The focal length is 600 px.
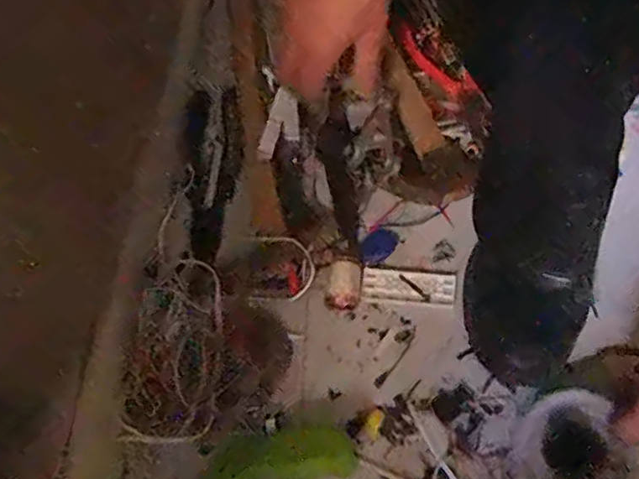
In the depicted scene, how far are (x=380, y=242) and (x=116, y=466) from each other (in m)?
0.28

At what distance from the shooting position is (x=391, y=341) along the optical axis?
0.52 metres

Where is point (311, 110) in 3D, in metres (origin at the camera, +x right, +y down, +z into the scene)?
(-0.004, -0.124, 0.593)

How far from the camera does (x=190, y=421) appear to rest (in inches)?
19.44

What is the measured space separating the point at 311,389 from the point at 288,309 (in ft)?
0.25

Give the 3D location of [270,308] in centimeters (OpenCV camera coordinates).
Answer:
(-4.0, 6.2, 54.1)

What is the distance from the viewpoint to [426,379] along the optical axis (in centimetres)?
49.7

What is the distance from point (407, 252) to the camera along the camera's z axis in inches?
21.72

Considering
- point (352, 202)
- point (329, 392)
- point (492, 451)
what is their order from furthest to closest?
point (352, 202)
point (329, 392)
point (492, 451)

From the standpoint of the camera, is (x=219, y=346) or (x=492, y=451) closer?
(x=492, y=451)

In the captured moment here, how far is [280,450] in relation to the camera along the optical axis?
48.4cm

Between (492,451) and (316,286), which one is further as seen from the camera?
(316,286)

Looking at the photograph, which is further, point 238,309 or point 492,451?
point 238,309

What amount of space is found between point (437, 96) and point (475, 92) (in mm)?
39

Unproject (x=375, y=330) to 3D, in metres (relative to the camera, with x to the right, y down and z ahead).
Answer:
(0.052, 0.082, 0.524)

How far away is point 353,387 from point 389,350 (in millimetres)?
45

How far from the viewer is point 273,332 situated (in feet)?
1.75

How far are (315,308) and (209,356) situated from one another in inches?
3.87

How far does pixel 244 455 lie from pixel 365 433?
0.320ft

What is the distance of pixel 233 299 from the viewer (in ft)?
1.78

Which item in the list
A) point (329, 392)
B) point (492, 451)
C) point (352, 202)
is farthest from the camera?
point (352, 202)

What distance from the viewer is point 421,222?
0.56m

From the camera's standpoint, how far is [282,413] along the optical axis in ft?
1.63
